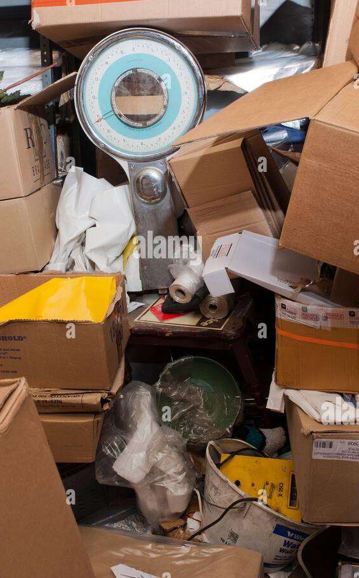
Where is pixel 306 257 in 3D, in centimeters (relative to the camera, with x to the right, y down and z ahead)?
(30, -7, 139)

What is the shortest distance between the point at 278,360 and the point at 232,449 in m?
0.38

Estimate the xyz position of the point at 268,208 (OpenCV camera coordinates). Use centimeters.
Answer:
(24, -22, 161)

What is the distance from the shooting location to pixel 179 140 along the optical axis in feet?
3.98

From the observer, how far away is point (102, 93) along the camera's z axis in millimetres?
1547

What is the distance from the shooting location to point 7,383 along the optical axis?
0.68 m

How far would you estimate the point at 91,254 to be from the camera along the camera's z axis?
1691 millimetres

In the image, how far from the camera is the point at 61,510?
2.32 ft

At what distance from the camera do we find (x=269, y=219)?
158 centimetres

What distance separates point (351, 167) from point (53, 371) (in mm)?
774

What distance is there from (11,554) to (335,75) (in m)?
1.05

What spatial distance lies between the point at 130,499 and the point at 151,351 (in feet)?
1.51

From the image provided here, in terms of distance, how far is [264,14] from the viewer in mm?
2141

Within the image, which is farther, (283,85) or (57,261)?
(57,261)

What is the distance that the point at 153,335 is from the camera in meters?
1.56

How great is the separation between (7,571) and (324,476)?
0.84m

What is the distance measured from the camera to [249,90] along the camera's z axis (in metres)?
1.85

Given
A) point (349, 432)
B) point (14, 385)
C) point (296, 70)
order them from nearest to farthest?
point (14, 385) → point (349, 432) → point (296, 70)

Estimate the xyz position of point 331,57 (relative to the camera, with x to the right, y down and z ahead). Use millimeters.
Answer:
(373, -570, 1468)

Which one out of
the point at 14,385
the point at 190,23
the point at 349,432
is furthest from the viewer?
the point at 190,23

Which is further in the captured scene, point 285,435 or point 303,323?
point 285,435

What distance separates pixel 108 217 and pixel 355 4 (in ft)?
2.78
